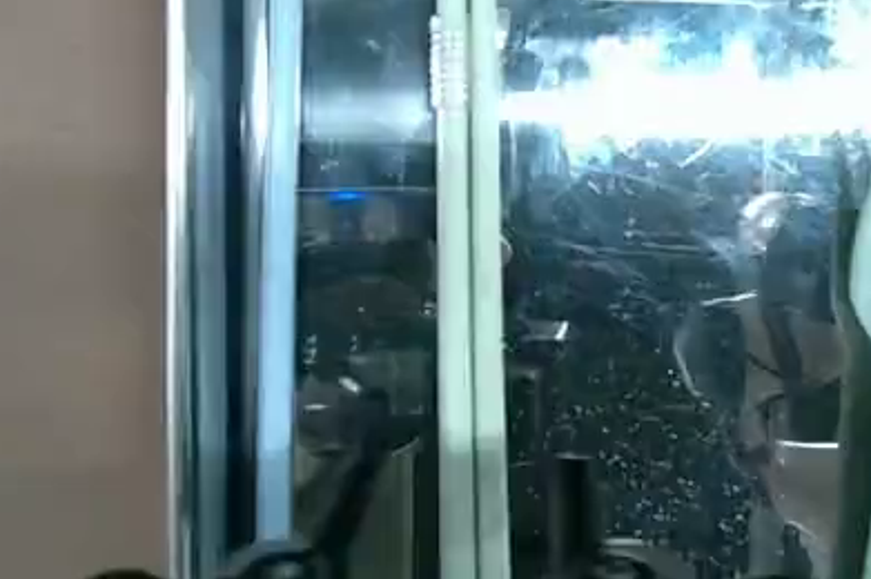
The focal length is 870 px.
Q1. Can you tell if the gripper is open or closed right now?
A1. It looks open, with the dark parts at the bottom edge set well apart, though only their tips are in view.

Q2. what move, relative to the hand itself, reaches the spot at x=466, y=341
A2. 0.3 centimeters left, 2.4 centimeters up and 2.2 centimeters forward in the hand's frame.

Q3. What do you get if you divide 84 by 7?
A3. 84 divided by 7 is 12.

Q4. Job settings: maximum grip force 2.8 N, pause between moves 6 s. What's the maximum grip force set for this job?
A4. 2.8 N

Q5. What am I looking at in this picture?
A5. It's a close view of shiny glass or metal panels with pale vertical strips between them, a bright glare across the top right and a plain beige surface on the left.

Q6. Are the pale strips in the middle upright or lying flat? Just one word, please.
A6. Upright

